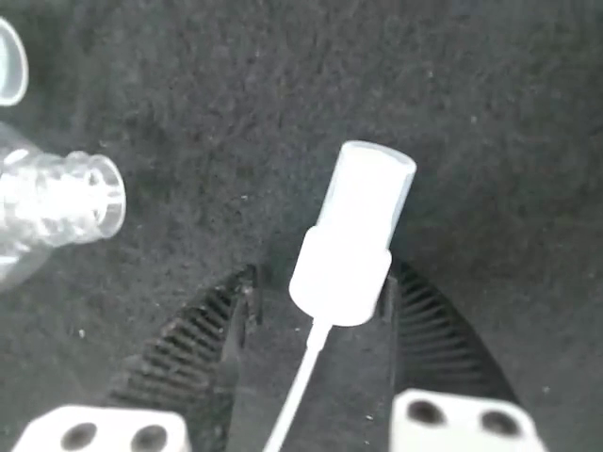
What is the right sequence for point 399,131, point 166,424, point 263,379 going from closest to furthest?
point 166,424
point 399,131
point 263,379

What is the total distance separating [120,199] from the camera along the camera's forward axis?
0.316 feet

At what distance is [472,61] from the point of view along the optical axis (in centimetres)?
9.6

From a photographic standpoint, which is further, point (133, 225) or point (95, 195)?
point (133, 225)

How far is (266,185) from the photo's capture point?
0.360ft

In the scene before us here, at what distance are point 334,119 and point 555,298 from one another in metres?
0.082

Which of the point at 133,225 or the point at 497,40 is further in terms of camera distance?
the point at 133,225

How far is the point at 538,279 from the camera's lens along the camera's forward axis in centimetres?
11.9

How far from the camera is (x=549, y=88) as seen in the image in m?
0.097

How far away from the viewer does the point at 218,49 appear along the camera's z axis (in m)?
0.096

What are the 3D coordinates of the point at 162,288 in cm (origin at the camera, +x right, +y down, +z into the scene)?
(-3.8, 2.0, 12.5)

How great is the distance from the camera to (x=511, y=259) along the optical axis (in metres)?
0.117

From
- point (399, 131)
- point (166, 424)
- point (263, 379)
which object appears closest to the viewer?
point (166, 424)

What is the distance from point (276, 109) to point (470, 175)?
2.00 inches

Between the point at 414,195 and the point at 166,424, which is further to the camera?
the point at 414,195

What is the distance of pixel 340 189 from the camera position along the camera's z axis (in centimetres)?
9.9

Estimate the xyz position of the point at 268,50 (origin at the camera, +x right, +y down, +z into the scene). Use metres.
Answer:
(-0.006, -0.038, 0.096)

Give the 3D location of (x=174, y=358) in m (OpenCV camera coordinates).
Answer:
(-0.027, 0.030, 0.095)

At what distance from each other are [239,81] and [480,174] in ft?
0.207

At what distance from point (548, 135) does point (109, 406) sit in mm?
113

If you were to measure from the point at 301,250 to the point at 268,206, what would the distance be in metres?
0.016

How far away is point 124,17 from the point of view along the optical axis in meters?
0.094

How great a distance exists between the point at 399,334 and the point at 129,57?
3.46 inches
